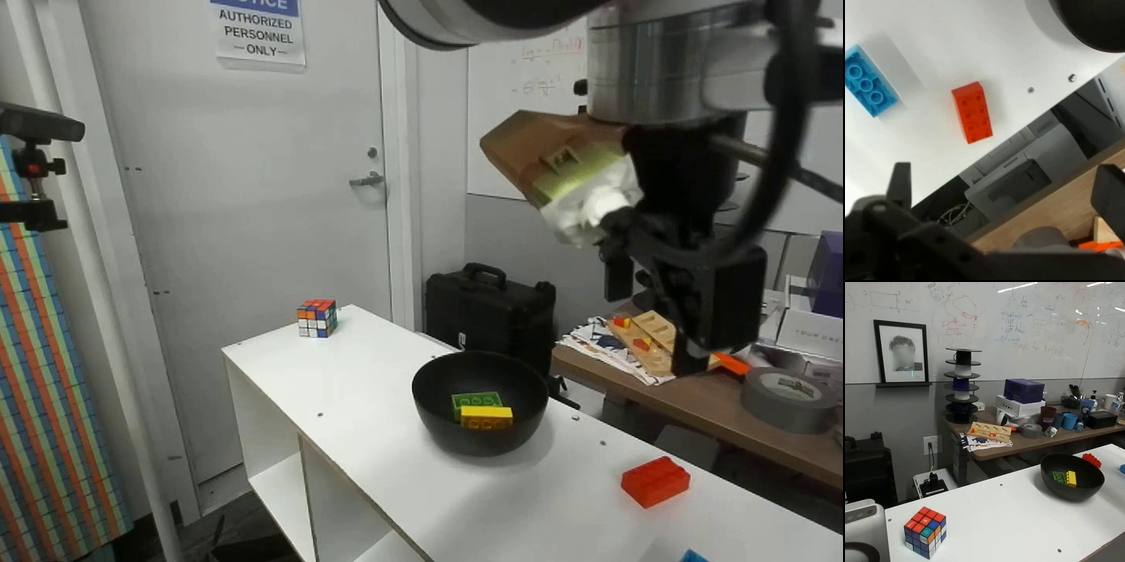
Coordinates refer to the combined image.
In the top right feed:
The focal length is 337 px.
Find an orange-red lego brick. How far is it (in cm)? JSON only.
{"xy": [972, 113], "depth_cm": 36.6}
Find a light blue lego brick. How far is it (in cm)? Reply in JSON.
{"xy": [864, 80], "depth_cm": 33.4}
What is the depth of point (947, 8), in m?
0.327
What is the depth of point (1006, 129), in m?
0.410
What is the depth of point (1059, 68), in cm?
38.1
